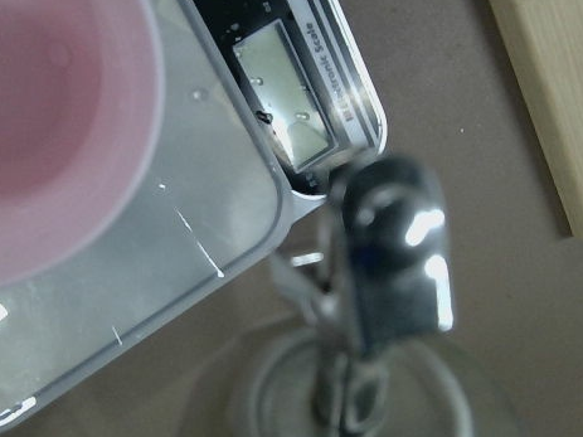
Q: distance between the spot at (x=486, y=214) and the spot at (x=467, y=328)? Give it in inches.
2.5 in
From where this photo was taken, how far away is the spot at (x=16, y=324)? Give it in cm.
18.9 cm
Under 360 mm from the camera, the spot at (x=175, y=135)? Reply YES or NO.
YES
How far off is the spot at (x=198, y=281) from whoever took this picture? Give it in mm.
211 mm
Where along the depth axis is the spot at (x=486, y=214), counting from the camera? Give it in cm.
30.2 cm
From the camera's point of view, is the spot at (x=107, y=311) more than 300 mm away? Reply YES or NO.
NO
